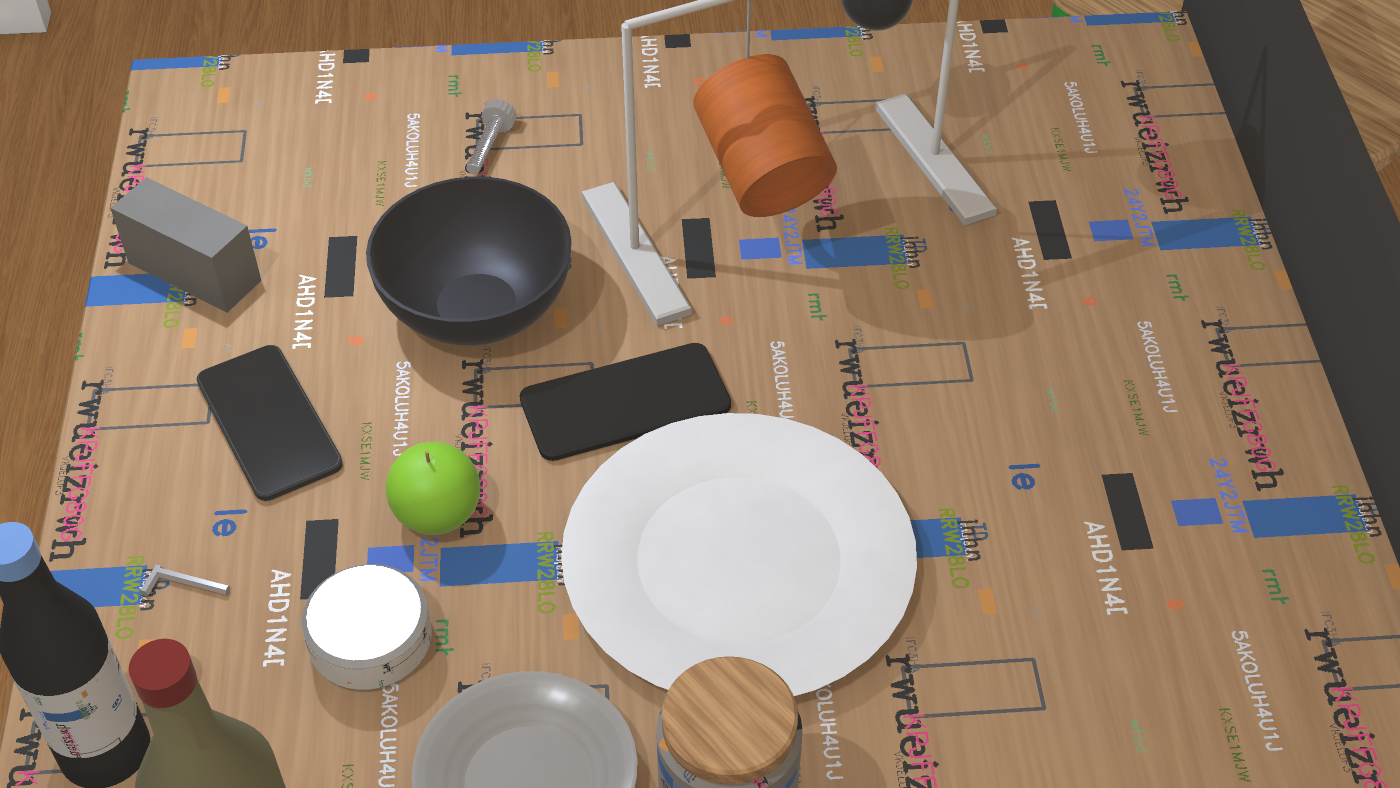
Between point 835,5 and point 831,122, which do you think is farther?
point 835,5

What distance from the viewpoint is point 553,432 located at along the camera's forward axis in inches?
55.37

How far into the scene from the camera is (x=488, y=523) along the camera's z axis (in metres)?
1.362

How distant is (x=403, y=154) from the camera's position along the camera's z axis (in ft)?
5.310

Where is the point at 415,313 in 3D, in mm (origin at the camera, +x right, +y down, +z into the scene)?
(-213, -60, 1406)

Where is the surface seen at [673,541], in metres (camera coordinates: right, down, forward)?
(-0.019, 0.106, 1.346)

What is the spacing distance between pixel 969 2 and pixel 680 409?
1604 mm

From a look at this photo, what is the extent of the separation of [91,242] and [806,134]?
4.655 feet

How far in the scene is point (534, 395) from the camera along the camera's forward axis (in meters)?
1.430

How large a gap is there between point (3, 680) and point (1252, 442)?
1.384 meters

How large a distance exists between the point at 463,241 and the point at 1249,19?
26.98 inches

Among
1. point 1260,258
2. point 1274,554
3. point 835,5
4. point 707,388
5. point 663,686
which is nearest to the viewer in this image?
point 663,686

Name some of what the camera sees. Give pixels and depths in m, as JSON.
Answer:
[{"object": "block", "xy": [186, 244], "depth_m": 1.459}, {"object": "bottle", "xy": [66, 669], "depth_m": 1.120}]

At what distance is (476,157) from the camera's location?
5.205 feet

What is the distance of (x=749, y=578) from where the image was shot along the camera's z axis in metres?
1.325

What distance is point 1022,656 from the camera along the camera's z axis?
50.69 inches

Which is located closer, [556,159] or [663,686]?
[663,686]

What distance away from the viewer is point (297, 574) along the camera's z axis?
4.371 ft
